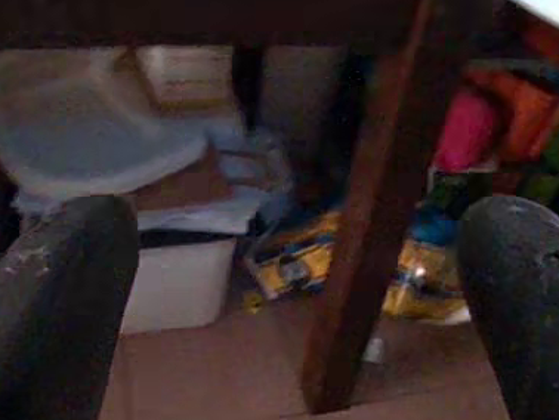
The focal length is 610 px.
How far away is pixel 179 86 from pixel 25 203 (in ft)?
1.040

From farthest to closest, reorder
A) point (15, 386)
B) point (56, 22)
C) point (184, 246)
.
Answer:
point (184, 246)
point (56, 22)
point (15, 386)

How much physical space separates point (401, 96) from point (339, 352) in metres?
0.397

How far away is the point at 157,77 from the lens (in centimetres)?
98.4

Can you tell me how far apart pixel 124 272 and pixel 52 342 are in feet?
0.092

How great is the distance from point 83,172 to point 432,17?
0.536 m

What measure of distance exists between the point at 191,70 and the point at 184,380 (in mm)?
497

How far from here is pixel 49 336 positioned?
66mm

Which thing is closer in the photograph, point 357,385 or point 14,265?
point 14,265

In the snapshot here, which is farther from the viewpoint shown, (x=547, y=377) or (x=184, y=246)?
(x=184, y=246)

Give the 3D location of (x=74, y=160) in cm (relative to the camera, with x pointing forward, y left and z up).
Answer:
(86.3, 29.9, 7.2)

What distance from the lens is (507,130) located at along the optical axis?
1.039m

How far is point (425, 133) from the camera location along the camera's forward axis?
613 millimetres

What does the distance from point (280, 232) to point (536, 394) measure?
3.068ft

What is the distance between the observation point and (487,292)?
91 mm

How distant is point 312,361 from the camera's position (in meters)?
0.884

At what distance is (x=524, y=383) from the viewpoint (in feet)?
0.254

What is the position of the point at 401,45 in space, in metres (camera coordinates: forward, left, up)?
(0.558, -0.113, 0.154)

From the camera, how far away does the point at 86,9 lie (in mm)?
440

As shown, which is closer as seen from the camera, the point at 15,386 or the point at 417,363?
the point at 15,386

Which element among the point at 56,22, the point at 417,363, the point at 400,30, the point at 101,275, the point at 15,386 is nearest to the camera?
the point at 15,386

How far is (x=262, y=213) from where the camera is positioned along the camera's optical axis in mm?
949

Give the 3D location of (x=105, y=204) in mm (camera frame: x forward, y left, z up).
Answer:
(92, 27, 1)
